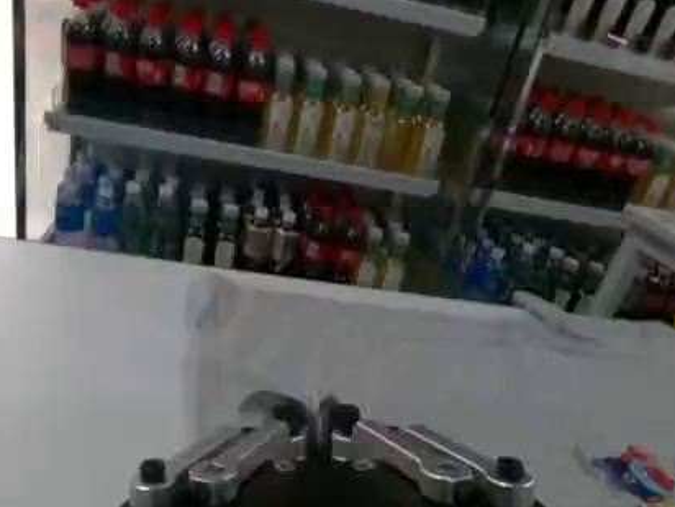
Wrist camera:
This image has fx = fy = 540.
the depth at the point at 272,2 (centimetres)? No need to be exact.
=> approx. 140cm
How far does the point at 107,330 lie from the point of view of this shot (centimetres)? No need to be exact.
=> approx. 37cm
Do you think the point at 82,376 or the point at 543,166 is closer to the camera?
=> the point at 82,376
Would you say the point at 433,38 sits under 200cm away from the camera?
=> yes
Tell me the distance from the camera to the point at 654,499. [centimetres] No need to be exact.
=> approx. 36cm
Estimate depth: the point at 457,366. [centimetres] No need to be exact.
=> approx. 44cm
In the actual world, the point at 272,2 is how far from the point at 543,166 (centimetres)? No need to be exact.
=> approx. 79cm
